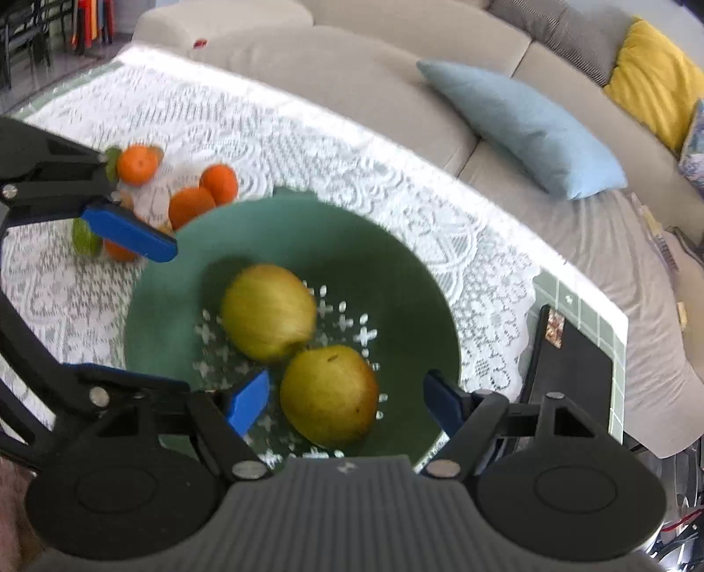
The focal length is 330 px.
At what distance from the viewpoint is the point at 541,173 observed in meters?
0.48

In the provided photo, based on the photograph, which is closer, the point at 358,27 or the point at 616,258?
the point at 616,258

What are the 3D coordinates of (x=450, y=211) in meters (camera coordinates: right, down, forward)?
(0.133, -0.110, 0.403)

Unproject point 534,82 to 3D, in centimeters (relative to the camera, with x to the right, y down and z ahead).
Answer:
(61.6, -70.6, 78.3)

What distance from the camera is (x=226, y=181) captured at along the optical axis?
28.6 cm

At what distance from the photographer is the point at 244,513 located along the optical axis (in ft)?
0.13

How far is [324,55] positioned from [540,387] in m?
0.77

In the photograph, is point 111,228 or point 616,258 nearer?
point 111,228

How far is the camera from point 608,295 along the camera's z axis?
45.4cm

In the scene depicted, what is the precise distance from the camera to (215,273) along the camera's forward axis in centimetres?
22.7

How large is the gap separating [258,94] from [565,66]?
999 mm

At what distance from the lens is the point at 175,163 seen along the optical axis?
0.33 m

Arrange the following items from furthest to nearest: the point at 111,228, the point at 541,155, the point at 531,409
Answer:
the point at 541,155 > the point at 111,228 > the point at 531,409

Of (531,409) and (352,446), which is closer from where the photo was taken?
(531,409)

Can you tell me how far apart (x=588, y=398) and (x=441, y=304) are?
245 mm

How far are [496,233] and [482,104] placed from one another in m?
0.32

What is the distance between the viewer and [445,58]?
860 millimetres

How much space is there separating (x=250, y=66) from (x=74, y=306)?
0.59m

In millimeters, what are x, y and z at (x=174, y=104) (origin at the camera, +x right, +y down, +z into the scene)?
(-276, -307, 406)

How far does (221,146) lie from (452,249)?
1.025 feet

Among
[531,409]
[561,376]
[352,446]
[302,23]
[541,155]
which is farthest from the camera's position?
[302,23]

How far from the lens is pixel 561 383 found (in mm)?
285

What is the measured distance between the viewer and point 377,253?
23.3 centimetres
